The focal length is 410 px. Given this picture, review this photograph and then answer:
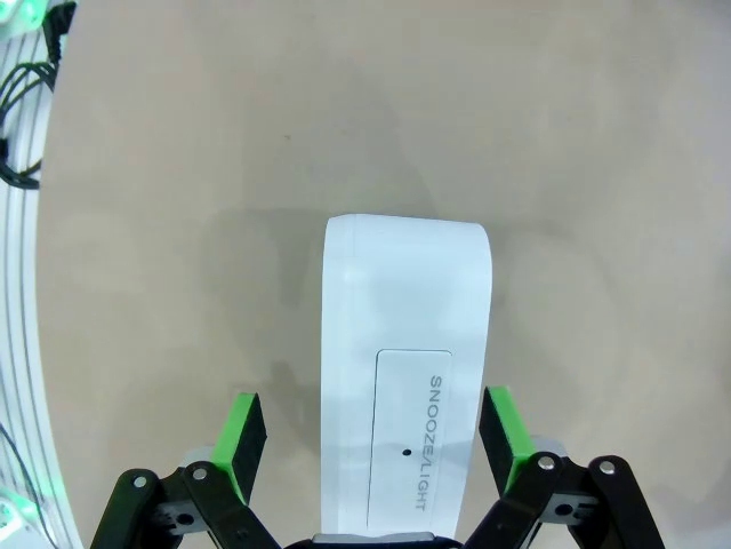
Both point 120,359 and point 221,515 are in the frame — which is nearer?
point 221,515

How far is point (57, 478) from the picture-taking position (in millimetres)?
376

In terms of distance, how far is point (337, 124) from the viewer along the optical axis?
0.173 m

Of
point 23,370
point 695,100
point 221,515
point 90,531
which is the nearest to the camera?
point 221,515

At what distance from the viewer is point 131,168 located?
18.0 centimetres

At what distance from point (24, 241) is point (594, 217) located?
0.486 m

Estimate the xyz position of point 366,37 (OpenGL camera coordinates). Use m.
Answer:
(0.000, 0.111, -0.165)

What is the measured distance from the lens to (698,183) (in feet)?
0.545

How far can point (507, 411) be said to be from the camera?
121 mm

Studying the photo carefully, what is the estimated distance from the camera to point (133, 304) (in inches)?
7.51

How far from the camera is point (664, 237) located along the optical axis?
172 mm

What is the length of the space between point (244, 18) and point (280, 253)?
0.116 metres

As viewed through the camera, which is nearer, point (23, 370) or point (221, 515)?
point (221, 515)

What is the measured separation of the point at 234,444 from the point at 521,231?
144 mm

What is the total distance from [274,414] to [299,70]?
16.3 centimetres

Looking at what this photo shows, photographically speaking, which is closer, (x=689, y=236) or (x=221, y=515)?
(x=221, y=515)

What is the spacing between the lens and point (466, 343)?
114 millimetres

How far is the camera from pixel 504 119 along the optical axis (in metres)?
0.168

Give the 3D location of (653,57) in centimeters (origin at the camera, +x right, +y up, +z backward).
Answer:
(15.0, 11.9, -15.7)

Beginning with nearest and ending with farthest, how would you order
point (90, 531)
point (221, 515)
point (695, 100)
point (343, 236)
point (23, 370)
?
point (221, 515) < point (343, 236) < point (695, 100) < point (90, 531) < point (23, 370)

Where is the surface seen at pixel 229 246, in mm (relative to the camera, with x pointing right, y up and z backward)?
(-63, 18, -184)

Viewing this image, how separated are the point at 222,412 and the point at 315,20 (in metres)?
0.196

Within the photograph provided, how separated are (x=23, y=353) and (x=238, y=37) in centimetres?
41.9
